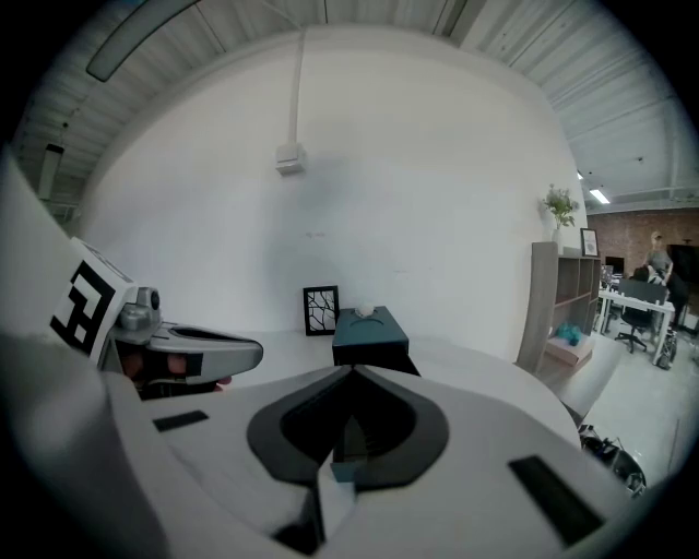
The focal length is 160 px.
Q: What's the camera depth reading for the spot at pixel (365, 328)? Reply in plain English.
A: 37.2 cm or so.
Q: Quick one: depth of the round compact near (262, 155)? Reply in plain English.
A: I can't tell, because I don't see any round compact.
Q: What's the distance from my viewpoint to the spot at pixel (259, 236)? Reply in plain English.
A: 49.7 cm.
